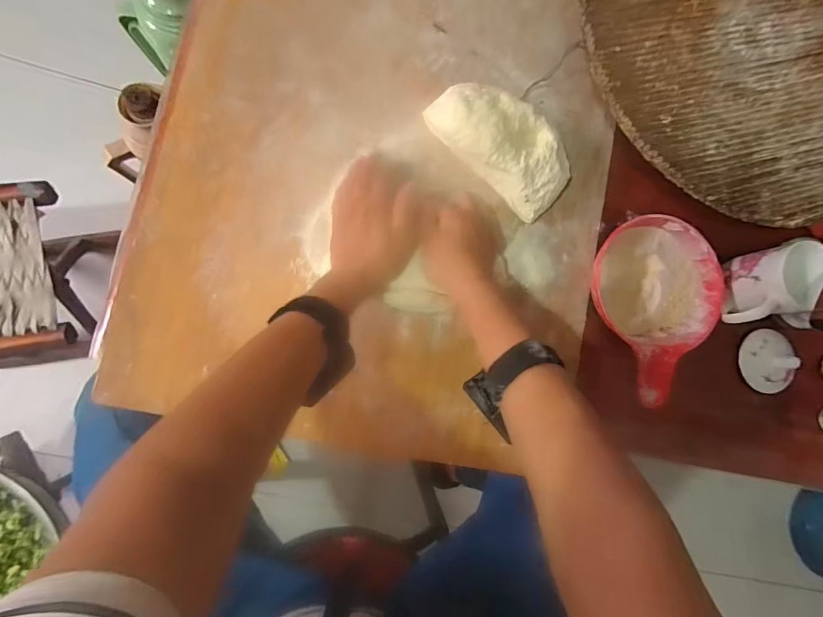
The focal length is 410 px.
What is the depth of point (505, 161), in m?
0.431
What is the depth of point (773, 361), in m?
0.536
